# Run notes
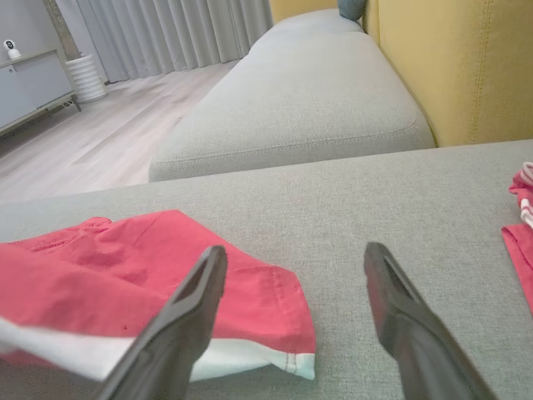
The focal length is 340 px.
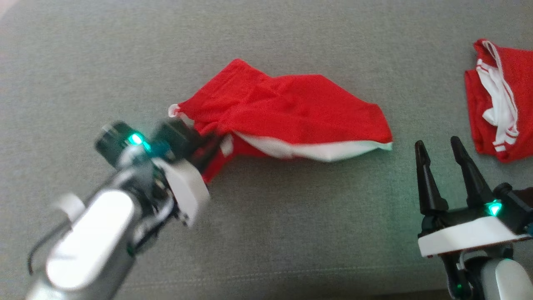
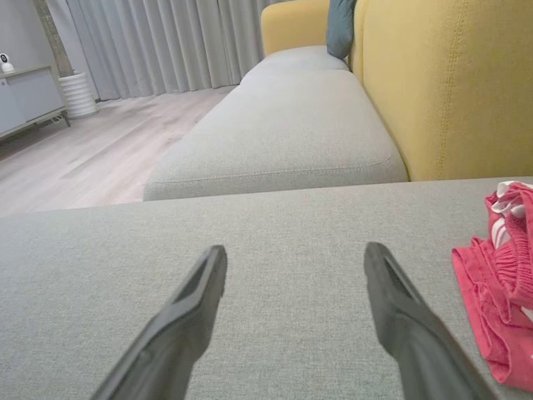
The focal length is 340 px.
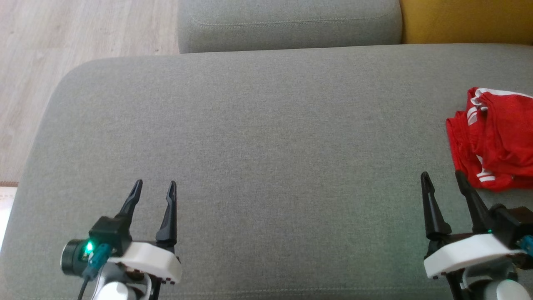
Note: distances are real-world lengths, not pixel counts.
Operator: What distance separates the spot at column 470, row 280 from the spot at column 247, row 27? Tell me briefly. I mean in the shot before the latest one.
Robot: About 376 cm.
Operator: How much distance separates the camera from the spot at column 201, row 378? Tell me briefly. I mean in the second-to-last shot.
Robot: Maybe 24 cm.
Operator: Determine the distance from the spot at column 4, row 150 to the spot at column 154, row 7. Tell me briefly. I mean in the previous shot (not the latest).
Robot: Close to 197 cm.
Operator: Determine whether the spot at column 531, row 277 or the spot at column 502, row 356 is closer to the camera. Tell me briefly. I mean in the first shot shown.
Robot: Closer: the spot at column 502, row 356
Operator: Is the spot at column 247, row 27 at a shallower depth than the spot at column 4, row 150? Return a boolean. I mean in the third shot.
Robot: False
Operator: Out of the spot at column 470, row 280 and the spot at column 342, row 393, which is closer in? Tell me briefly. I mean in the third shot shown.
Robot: Looks like the spot at column 342, row 393.
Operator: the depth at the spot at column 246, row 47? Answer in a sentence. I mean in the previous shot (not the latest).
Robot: I'd say 364 cm.
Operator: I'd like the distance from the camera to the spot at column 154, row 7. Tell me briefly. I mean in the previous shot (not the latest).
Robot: Roughly 355 cm.
